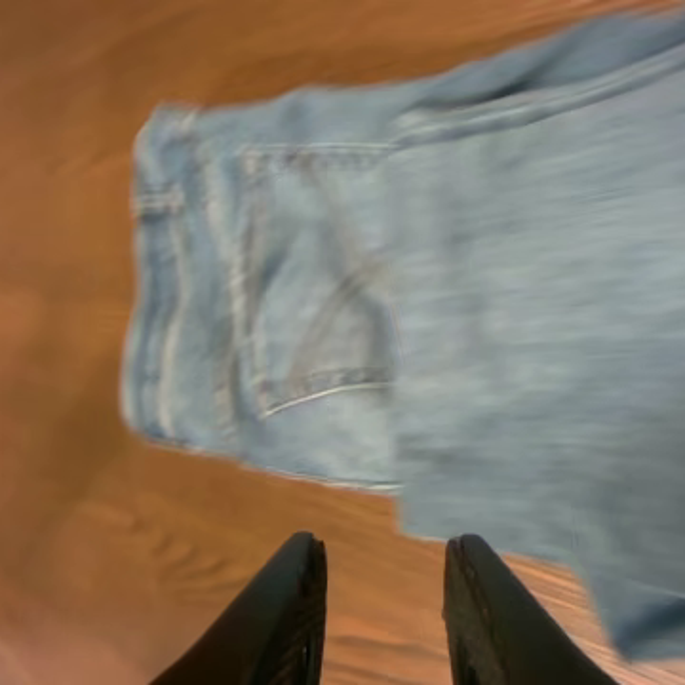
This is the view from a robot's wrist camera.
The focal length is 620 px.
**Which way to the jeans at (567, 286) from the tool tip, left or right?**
My answer: right.

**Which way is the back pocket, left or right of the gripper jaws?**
I'm going with left.

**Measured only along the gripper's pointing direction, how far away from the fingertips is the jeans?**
The jeans are 18.4 cm ahead.

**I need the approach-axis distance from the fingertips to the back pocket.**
26.1 cm.

